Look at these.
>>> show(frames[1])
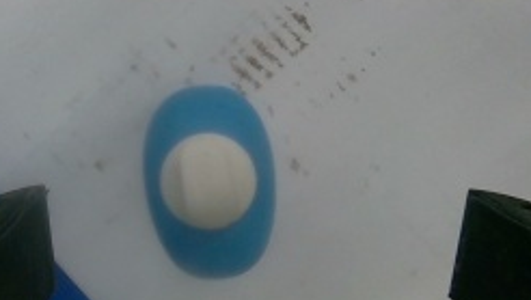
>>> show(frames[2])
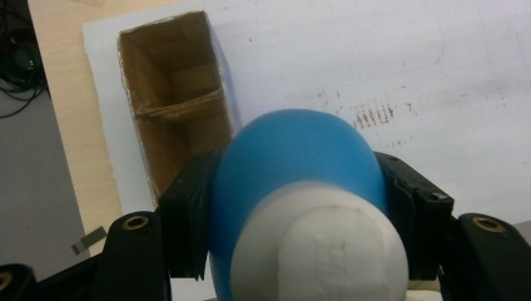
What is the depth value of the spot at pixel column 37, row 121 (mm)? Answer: around 1134 mm
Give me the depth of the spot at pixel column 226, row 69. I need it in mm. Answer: around 378 mm
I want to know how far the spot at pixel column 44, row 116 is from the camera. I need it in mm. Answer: around 1134 mm
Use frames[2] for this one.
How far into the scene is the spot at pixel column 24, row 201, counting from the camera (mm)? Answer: around 1136 mm
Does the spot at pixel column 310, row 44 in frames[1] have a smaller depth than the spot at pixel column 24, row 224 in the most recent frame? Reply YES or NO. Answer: YES
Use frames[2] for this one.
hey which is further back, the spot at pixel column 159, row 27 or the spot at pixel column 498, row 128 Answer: the spot at pixel column 498, row 128
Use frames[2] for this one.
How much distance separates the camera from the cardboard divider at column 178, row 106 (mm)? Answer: around 302 mm
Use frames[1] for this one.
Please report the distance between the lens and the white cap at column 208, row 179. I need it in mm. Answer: around 153 mm
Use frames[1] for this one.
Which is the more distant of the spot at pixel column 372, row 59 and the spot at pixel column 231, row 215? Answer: the spot at pixel column 372, row 59
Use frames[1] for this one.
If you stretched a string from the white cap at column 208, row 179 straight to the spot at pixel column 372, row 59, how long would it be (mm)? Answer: around 236 mm
